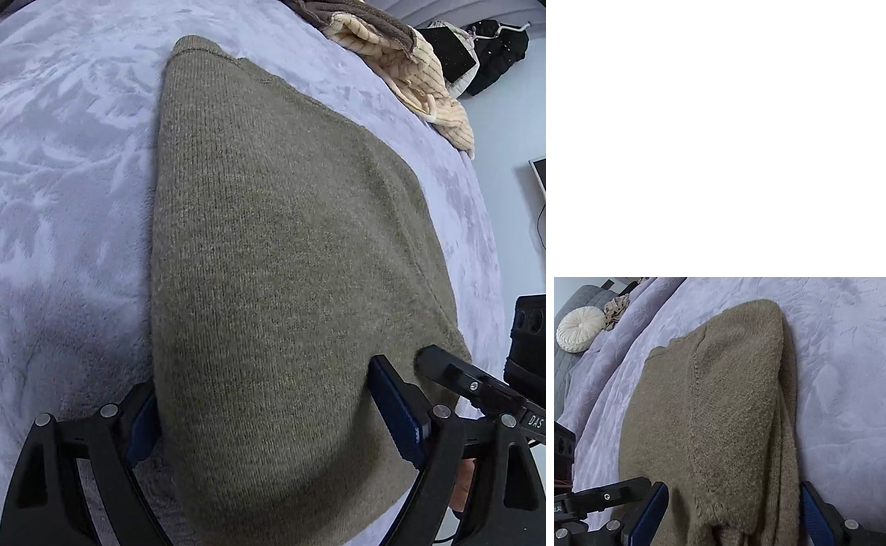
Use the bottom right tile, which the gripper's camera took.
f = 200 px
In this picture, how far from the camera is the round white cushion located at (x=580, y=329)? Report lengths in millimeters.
I'd estimate 977 millimeters.
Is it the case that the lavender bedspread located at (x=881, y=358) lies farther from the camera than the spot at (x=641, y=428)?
no
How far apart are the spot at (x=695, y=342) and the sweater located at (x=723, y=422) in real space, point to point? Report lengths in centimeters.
11.0 centimeters or so.
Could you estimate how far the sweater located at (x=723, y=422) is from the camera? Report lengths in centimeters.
It's roughly 10.9 centimeters from the lens.
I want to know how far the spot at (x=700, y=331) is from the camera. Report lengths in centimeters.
It's roughly 19.3 centimeters from the lens.
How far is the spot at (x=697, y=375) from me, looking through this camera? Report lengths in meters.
Around 0.147 meters.
